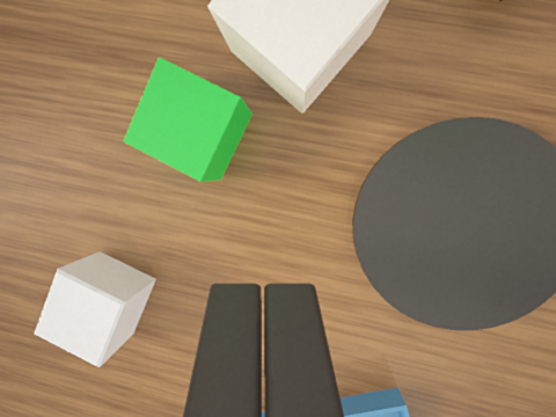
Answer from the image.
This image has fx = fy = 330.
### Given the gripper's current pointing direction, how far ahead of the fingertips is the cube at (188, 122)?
6.1 centimetres or so.

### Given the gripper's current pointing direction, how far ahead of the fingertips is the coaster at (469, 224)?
6.4 centimetres or so.

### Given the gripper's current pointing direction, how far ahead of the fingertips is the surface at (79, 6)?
12.2 centimetres or so.

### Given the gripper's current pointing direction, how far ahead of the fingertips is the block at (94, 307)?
4.0 centimetres or so.

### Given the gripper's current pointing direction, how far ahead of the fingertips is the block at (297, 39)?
5.7 centimetres or so.

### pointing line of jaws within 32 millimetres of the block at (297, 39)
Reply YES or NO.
NO

